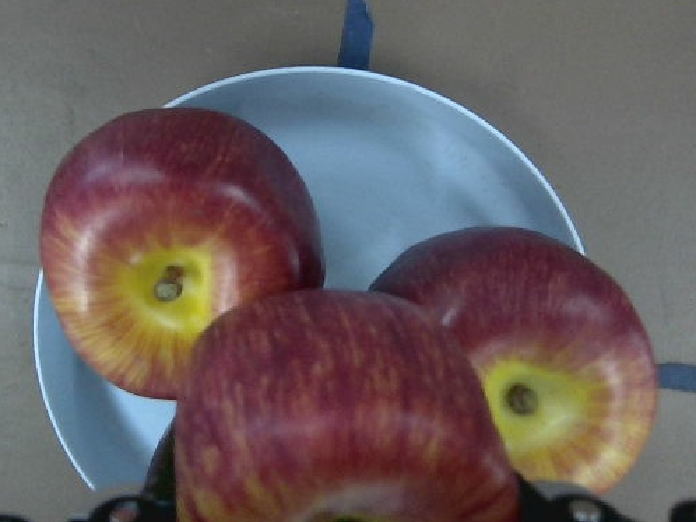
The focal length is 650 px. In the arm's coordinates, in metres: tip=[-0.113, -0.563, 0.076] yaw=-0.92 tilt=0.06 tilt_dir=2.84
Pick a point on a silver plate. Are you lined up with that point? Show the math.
Silver plate: at (400, 165)
Going straight down, the gripper lands at: (312, 343)
Offset right in the image ~ 0.030 m
Offset up in the image ~ 0.064 m
Image right, in the arm's axes = (cos(yaw), sin(yaw)) = (cos(-0.92), sin(-0.92)) = (0.606, -0.796)
Image up, in the arm's axes = (-sin(yaw), cos(yaw)) = (0.796, 0.606)
Move = offset right * image right + offset up * image up = 0.030 * (0.606, -0.796) + 0.064 * (0.796, 0.606) = (0.069, 0.015) m
Goal = tip + move = (-0.113, -0.563) + (0.069, 0.015) = (-0.044, -0.548) m
Distance to move = sqrt(0.069**2 + 0.015**2) = 0.071 m
Lined up (within 0.02 m)? 0.071 >= 0.02, so no
